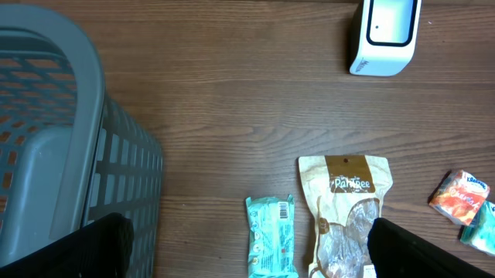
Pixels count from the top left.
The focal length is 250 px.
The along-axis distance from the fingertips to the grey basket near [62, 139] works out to 284 millimetres.
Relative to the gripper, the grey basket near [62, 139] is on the left.
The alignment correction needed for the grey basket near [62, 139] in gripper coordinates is 297 millimetres to the left and 101 millimetres down.
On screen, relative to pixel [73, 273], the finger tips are higher.
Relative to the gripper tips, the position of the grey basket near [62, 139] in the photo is higher.
